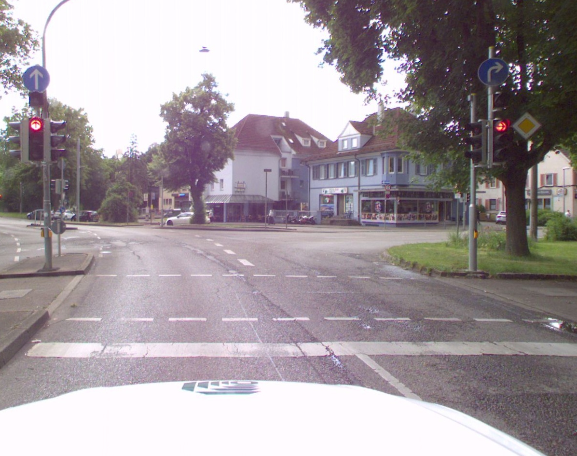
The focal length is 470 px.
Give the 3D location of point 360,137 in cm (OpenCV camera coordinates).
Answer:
(690, -915, 4915)

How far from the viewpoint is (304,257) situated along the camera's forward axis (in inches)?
586

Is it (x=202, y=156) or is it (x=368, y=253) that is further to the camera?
(x=202, y=156)

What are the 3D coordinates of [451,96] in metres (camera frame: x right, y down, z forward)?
(4.88, -4.05, 15.31)

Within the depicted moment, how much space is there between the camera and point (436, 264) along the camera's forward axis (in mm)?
12198

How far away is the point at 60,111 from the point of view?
66.3m

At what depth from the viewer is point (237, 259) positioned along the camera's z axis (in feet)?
43.7

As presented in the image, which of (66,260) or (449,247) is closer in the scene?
(66,260)

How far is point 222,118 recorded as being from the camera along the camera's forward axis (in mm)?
34168

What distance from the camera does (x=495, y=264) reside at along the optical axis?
13135mm

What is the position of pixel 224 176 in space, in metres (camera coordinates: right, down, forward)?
(-8.34, -6.40, 57.74)

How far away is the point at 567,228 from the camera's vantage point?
28.5 m

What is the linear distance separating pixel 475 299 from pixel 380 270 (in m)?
3.72

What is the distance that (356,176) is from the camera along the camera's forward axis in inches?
1938

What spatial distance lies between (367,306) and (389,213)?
39.3 m

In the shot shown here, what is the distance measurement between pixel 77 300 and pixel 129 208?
3363 centimetres

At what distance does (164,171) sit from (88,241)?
59.6ft

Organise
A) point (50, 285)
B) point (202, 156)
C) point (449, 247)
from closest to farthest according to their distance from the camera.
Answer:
point (50, 285)
point (449, 247)
point (202, 156)

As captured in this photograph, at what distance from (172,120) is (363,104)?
756 inches

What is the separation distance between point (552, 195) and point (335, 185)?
2415cm

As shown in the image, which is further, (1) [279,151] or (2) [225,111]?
(1) [279,151]

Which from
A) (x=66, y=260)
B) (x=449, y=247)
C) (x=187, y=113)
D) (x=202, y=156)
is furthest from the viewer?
(x=202, y=156)

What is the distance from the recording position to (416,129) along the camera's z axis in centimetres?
1528
